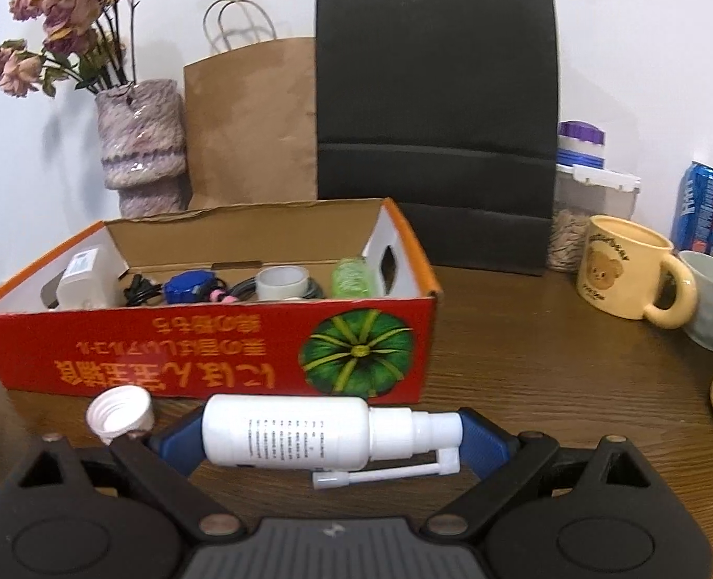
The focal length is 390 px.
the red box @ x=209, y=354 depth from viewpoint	0.196 metres.
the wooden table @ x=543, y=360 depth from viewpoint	0.256 metres.
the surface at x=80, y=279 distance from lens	0.242 metres.
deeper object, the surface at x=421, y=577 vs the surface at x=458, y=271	The surface at x=458, y=271.
